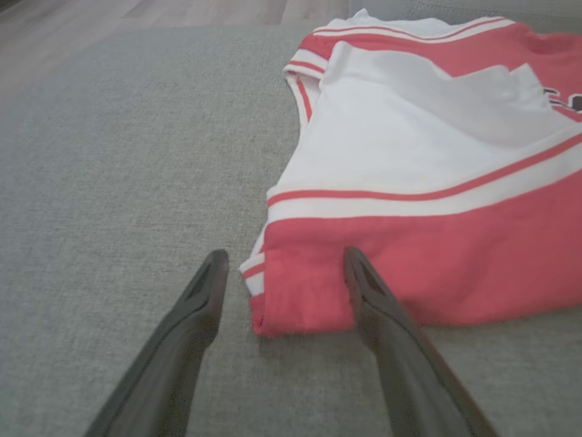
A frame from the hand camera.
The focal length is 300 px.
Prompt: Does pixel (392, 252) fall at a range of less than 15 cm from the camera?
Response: Yes.

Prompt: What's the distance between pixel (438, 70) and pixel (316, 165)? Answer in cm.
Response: 9.9 cm.

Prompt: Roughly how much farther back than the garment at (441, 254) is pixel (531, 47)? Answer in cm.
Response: 11.5 cm.

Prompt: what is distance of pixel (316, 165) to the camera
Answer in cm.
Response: 13.5 cm.

